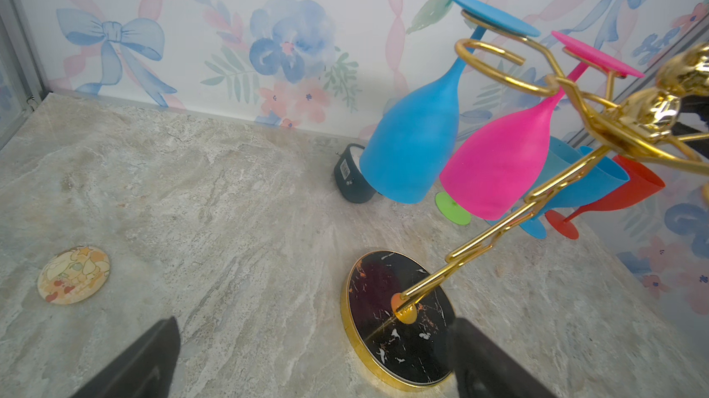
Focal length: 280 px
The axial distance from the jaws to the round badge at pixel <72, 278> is 150 millimeters.
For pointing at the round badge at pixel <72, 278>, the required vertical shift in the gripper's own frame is down.
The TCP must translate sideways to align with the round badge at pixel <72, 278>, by 238 millimeters to the left.
